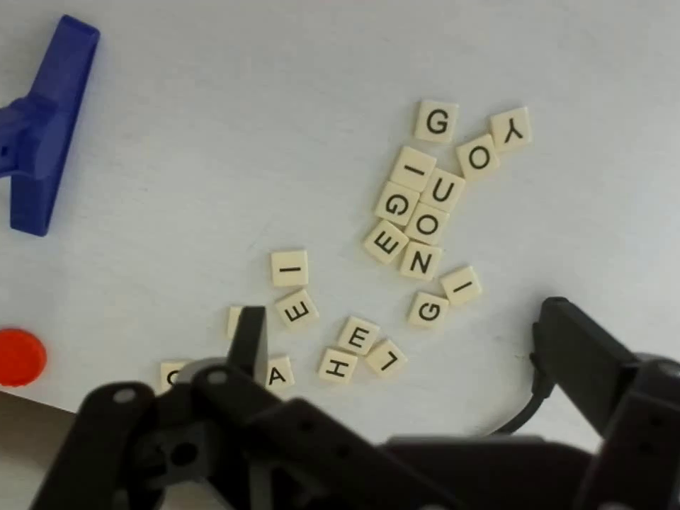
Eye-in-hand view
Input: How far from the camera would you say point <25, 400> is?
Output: 11.2in
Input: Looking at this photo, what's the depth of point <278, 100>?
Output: 9.6in
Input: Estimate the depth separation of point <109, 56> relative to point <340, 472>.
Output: 5.8in
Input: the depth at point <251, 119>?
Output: 9.6in
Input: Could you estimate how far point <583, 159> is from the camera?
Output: 10.8in
